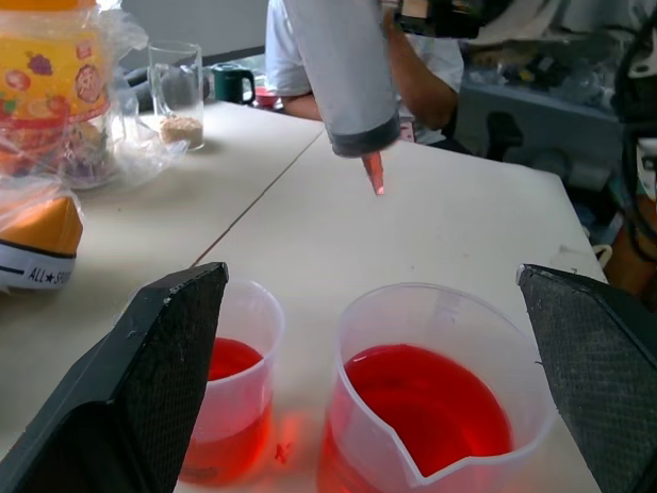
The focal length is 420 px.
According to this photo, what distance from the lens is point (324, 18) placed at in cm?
17.6

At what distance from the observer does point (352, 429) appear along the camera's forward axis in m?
0.162

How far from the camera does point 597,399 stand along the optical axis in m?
0.069

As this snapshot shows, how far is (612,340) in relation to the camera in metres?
0.066

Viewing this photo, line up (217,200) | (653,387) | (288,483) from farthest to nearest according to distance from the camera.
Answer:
(217,200) → (288,483) → (653,387)

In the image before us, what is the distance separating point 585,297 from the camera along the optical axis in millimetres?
74

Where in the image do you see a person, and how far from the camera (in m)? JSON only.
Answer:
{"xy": [416, 79], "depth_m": 0.913}

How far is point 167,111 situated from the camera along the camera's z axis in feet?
1.757

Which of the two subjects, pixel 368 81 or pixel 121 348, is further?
pixel 368 81

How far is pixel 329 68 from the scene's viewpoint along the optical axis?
0.189 metres

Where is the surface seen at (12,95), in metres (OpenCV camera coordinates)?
(-0.267, -0.128, 0.353)

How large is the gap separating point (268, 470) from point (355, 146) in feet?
0.588

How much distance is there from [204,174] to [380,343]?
361 millimetres

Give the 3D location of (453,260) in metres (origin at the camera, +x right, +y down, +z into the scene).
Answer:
(0.125, 0.014, 0.421)

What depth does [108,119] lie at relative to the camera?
436 millimetres

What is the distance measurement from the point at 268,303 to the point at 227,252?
18.3 cm

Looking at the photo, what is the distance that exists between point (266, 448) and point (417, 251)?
0.251m

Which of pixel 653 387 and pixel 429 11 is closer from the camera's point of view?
pixel 653 387
